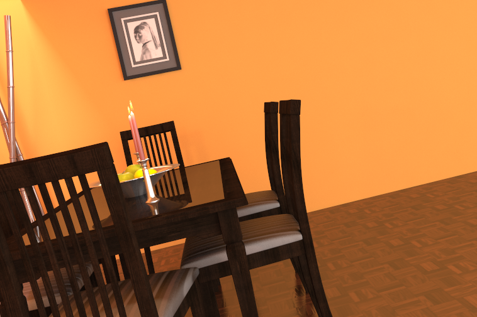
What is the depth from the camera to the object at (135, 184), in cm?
198.6
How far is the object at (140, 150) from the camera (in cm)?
173.2
